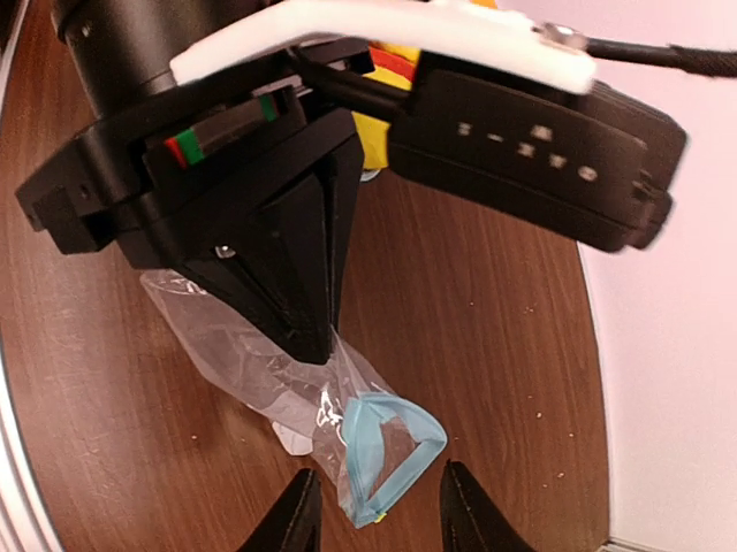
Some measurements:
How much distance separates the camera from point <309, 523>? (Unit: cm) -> 8.5 cm
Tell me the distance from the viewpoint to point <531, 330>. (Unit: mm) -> 461 mm
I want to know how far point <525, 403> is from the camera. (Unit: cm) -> 44.0 cm
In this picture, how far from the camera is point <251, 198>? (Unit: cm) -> 7.1 cm
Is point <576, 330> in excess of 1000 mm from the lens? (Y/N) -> N
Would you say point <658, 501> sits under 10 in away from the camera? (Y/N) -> N
